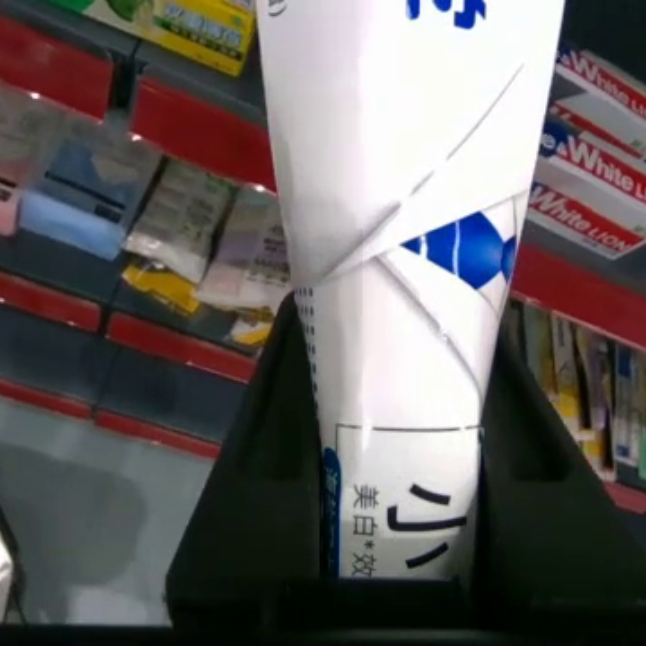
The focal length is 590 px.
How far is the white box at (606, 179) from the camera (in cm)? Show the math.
Actual size ≈ 4.4 cm
Edges: (590, 211), (622, 150)
Size in pixels = √((622 - 590)² + (211 - 150)²) = 69 px
Distance = focal length · actual size / size in pixels = 590 · 4.4 / 69 = 37.6 cm
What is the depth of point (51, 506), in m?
1.052
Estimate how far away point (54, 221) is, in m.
0.683
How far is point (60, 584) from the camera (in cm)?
103.2
